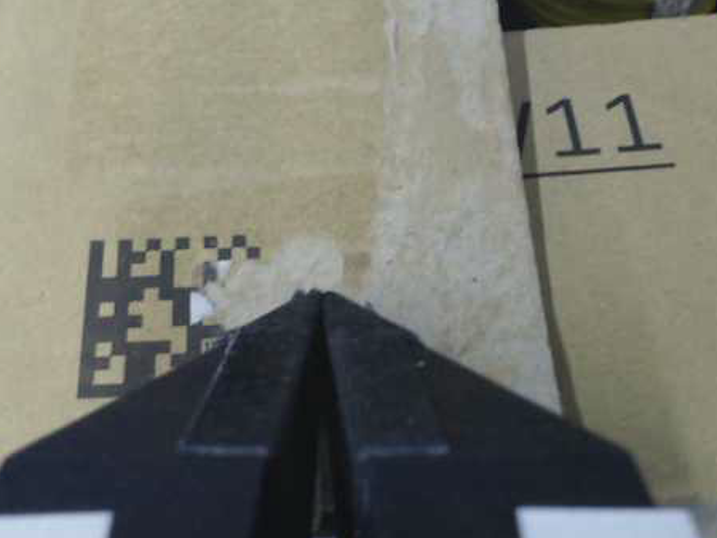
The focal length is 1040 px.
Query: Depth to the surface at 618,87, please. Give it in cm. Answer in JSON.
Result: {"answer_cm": 20.5}
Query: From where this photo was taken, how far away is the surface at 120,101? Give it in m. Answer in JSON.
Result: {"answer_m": 0.192}
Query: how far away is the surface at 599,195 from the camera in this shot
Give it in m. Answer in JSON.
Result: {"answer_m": 0.193}
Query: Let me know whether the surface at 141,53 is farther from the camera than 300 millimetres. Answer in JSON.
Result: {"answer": false}
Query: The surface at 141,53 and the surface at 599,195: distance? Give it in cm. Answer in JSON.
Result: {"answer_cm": 9.0}
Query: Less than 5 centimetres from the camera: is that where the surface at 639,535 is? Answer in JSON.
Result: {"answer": false}
